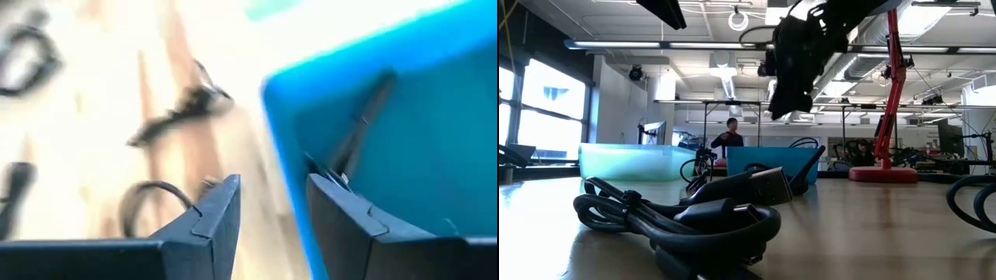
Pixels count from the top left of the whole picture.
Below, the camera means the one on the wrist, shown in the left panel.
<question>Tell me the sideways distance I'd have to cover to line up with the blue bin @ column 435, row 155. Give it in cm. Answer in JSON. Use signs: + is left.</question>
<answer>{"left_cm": -14.1}</answer>
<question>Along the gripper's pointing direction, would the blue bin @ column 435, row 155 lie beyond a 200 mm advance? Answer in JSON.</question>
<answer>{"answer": false}</answer>
